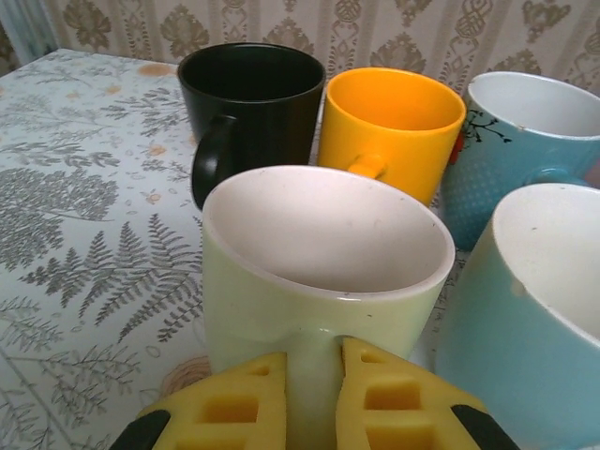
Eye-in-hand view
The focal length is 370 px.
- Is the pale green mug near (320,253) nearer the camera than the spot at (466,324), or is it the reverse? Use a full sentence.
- Of the pale green mug near (320,253) and the spot at (466,324), the lower depth value goes to the spot at (466,324).
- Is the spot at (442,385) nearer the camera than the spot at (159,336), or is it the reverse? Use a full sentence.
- Of the spot at (442,385) and the spot at (159,336), the lower depth value goes to the spot at (442,385).
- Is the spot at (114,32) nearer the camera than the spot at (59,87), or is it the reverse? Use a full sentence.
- Of the spot at (114,32) and the spot at (59,87), the lower depth value goes to the spot at (59,87).
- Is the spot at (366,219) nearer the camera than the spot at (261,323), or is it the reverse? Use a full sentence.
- Of the spot at (366,219) and the spot at (261,323), the lower depth value goes to the spot at (261,323).
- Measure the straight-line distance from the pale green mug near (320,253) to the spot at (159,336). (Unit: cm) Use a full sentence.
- Measured in 3D, the distance from the pale green mug near (320,253) to the spot at (159,336) is 10.6 cm.
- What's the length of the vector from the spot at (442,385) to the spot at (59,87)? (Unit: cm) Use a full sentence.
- The spot at (442,385) and the spot at (59,87) sit about 48.1 cm from each other.
